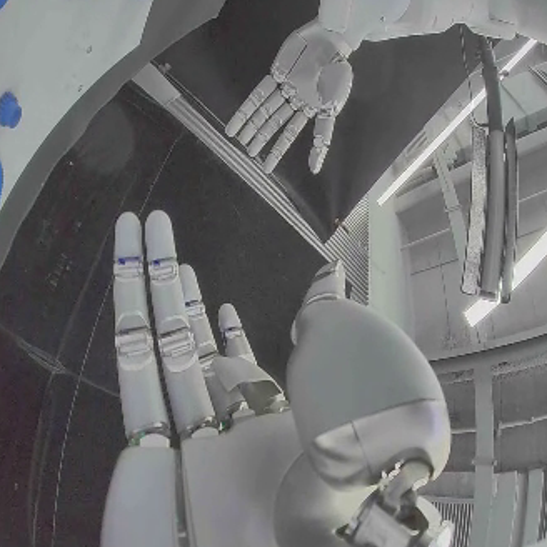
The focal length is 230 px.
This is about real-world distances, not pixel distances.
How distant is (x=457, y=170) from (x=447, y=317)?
176.4 cm

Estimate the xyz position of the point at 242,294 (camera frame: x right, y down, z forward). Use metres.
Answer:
(-0.125, 0.067, 0.909)

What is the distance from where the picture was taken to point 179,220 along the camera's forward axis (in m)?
0.763

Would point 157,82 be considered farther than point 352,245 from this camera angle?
No

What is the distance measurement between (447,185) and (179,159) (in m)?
2.843

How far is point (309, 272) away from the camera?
116.4 centimetres

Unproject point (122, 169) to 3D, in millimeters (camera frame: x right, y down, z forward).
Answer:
(-507, -275, 635)

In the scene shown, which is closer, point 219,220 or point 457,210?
point 219,220

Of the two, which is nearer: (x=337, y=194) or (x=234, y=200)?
(x=234, y=200)

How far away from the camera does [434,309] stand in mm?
2235

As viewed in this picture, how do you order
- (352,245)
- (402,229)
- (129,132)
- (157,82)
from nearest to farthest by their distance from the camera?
(129,132), (157,82), (352,245), (402,229)

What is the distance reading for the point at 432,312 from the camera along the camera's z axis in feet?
7.336

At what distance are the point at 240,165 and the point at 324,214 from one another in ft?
1.874

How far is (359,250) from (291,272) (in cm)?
99.5

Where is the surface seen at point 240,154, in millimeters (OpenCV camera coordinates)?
(-166, -468, 1051)

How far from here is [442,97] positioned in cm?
87.3

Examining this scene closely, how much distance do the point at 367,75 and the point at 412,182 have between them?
279.4 cm

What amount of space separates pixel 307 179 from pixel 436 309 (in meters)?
2.154

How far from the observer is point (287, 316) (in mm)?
1046

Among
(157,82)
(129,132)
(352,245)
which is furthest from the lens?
(352,245)

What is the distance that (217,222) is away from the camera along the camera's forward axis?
0.862 metres

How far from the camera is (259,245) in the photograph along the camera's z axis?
0.982 meters

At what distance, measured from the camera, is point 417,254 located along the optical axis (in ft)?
8.728
